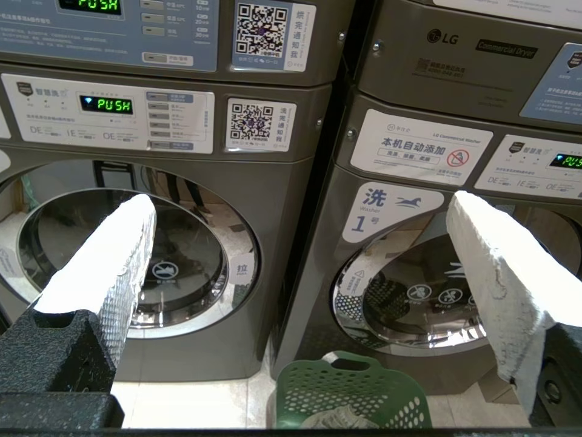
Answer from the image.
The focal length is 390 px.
The green laundry basket @ (350,389) — depth in cm? Return JSON.
Answer: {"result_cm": 111.3}
Could you figure out which of the surface at (438,285) and the surface at (401,233) is farther away? Return JSON.
Answer: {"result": "surface at (438,285)"}
Roughly how far is the green laundry basket @ (350,389) from the surface at (169,306) in the actual scene in cm? Return JSON.
Answer: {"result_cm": 56.1}
Find the distance between the surface at (16,167) and the camera. Answer in cm. Return JSON.
Answer: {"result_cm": 61.0}
i need the depth for the surface at (73,58)
Answer in cm. Return JSON.
Answer: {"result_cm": 49.6}
Given the surface at (169,306) and the surface at (362,420), return the one farther from the camera. Return JSON.
Answer: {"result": "surface at (362,420)"}
Quick check: how far is the surface at (73,58) from the surface at (362,420) in cm? Return JSON.
Answer: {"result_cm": 113.7}
How far off is the surface at (148,351) from whoever took this picture in cm? Return JSON.
Answer: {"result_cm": 106.0}
